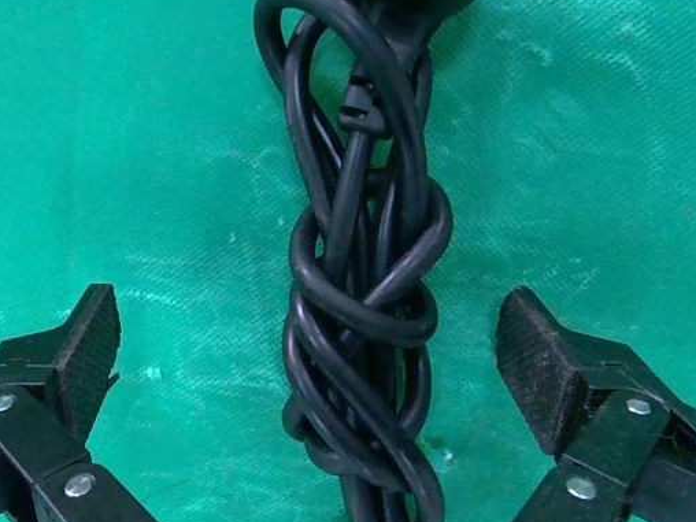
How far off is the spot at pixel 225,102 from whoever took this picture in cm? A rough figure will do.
about 15 cm
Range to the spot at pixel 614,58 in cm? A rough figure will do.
about 15 cm
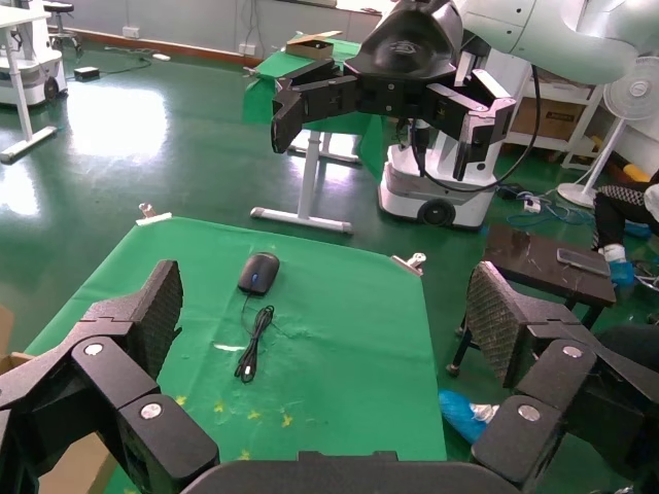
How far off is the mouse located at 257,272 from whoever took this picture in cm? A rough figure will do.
about 80 cm
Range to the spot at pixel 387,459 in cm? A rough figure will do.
about 7 cm
